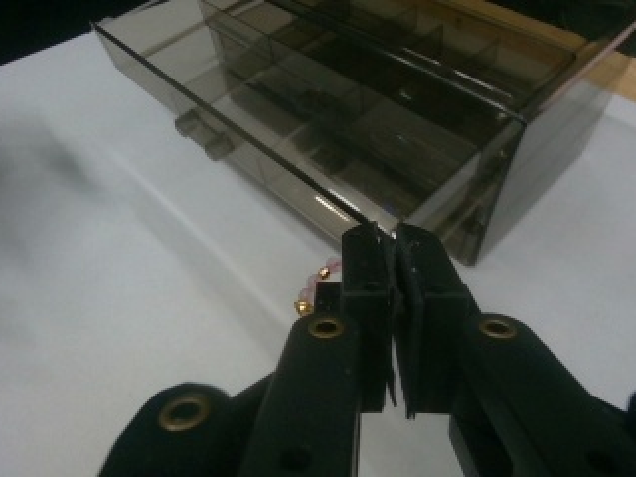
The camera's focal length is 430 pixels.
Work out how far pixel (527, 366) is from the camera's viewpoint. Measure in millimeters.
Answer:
about 59 millimetres
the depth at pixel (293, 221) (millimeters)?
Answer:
about 277 millimetres
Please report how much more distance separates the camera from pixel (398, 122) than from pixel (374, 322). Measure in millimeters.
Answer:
about 134 millimetres
